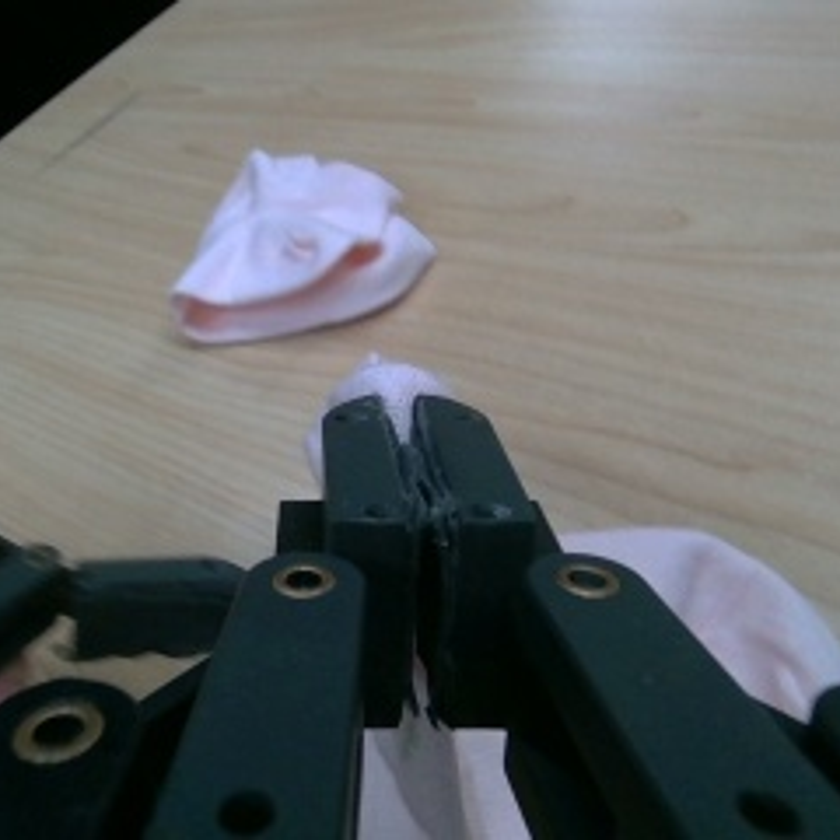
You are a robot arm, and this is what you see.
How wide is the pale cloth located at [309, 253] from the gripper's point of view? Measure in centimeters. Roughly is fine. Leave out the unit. 9
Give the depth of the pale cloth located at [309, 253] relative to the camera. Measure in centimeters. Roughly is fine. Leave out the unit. 27
